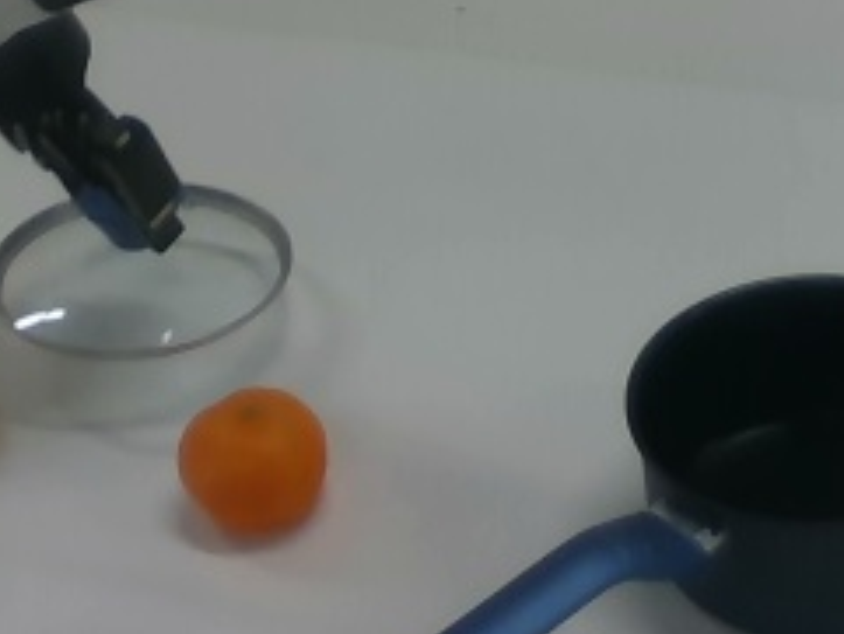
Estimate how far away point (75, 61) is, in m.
1.069
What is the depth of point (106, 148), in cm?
106.4
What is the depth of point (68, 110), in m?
1.072
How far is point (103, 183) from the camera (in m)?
1.108
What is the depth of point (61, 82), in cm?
106.3
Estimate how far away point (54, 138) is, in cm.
109.5
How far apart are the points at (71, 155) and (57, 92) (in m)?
0.047
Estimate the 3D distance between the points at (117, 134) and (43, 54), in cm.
5.5
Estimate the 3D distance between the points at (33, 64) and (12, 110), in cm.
2.8
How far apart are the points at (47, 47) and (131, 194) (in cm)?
8.9
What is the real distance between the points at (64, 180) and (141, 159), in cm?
10.7
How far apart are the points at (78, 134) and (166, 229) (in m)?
0.086
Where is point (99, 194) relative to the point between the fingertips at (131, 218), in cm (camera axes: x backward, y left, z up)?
-1.9, 2.0, 1.3
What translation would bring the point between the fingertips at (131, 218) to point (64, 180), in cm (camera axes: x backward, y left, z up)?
0.2, 3.7, 2.1
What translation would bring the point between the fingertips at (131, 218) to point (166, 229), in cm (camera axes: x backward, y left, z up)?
4.1, -2.4, -0.4
